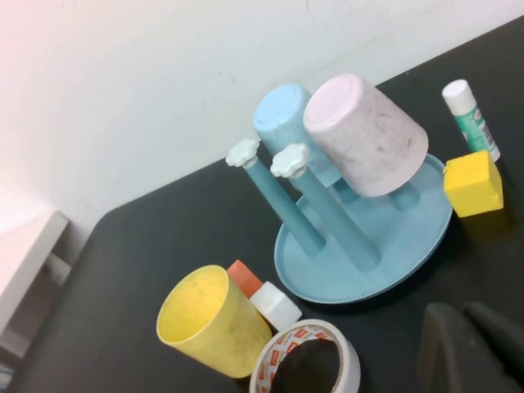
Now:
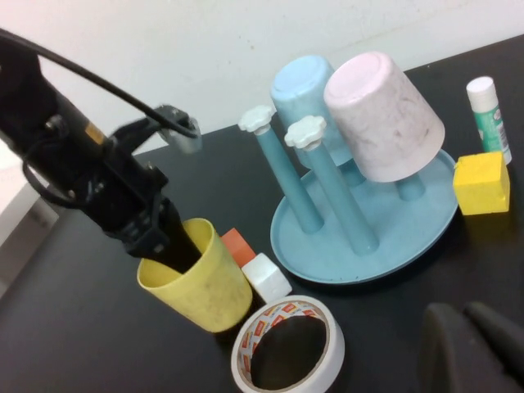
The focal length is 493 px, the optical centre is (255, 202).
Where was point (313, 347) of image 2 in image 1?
[329, 370]
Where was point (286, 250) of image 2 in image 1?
[292, 276]
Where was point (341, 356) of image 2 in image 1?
[357, 377]
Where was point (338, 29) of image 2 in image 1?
[314, 50]
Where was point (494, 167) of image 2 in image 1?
[481, 167]
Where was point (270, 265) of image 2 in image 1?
[277, 292]
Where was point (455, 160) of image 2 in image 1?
[444, 165]
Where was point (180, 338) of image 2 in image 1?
[199, 377]
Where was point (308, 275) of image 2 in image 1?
[316, 297]
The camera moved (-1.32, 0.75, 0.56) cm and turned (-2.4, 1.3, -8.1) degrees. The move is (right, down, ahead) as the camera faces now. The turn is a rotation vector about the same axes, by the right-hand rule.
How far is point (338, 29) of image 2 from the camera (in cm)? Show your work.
In image 1: (314, 50)
Lens distortion: small
Corrected for the turn = (314, 50) rotated by (2.4, -1.3, 8.1) degrees = (326, 37)
Disparity in x = 326 - 338 = -12 px
Pixels from centre = 326 - 255 = 71 px
Depth = (focal length * move right - pixels from centre * move ahead) / disparity = (493 * (-1.32) - 71 * 0.56) / (-12) = (-650.76 - 39.76) / (-12) = -690.52 / (-12) = 57.5 cm
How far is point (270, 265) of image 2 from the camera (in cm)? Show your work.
In image 1: (277, 292)
Lens distortion: small
Corrected for the turn = (277, 292) rotated by (2.4, -1.3, 8.1) degrees = (254, 272)
Disparity in x = 254 - 270 = -16 px
Pixels from centre = 254 - 255 = -1 px
Depth = (focal length * move right - pixels from centre * move ahead) / disparity = (493 * (-1.32) - (-1) * 0.56) / (-16) = (-650.76 - (-0.56)) / (-16) = -650.2 / (-16) = 40.6 cm
